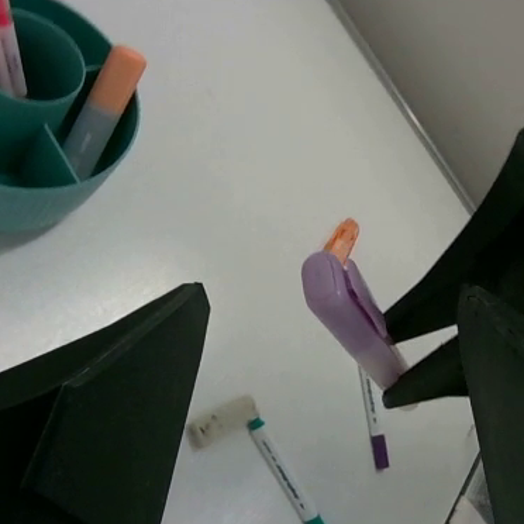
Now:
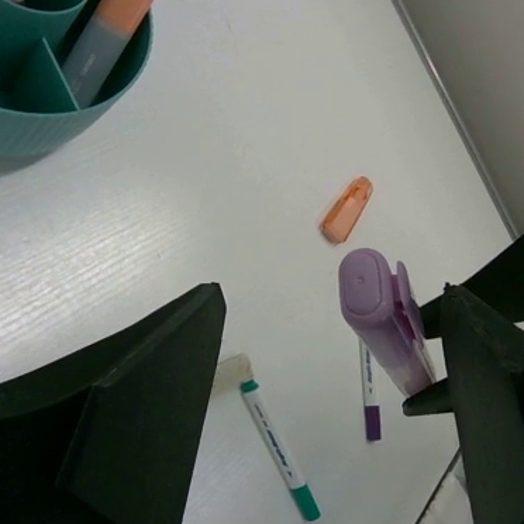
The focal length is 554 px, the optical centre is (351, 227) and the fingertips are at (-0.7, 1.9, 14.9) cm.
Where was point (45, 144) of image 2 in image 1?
[52, 215]
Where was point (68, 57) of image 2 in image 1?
[67, 137]
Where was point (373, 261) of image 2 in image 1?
[327, 260]
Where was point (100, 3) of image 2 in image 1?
[92, 89]
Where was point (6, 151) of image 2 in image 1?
[17, 225]
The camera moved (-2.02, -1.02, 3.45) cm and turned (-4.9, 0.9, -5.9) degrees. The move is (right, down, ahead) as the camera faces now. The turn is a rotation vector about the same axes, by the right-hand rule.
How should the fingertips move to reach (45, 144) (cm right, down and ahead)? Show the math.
Match in image 1: (52, 215)
Lens distortion: small
Corrected for the turn = (52, 215) rotated by (4.9, -0.9, 5.9) degrees = (44, 135)
Shift in y = 135 - 144 = -9 px, too small to triangulate
Depth ≈ 32.2 cm
Right of the camera ≈ -18.0 cm
Down from the camera ≈ -4.9 cm
From the fingertips = (right, down, depth) - fingertips = (-18.0, -4.9, 32.2) - (-0.7, 1.9, 14.9) = (-17.3, -6.8, 17.3) cm
Between the fingers? no
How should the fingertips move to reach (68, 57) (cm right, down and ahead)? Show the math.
Match in image 1: (67, 137)
Lens distortion: small
Corrected for the turn = (67, 137) rotated by (4.9, -0.9, 5.9) degrees = (64, 56)
Shift in x = 64 - 68 = -4 px, too small to triangulate
Depth ≈ 32.5 cm
Right of the camera ≈ -16.8 cm
Down from the camera ≈ -10.1 cm
From the fingertips = (right, down, depth) - fingertips = (-16.8, -10.1, 32.5) - (-0.7, 1.9, 14.9) = (-16.1, -12.0, 17.6) cm
Between the fingers? no
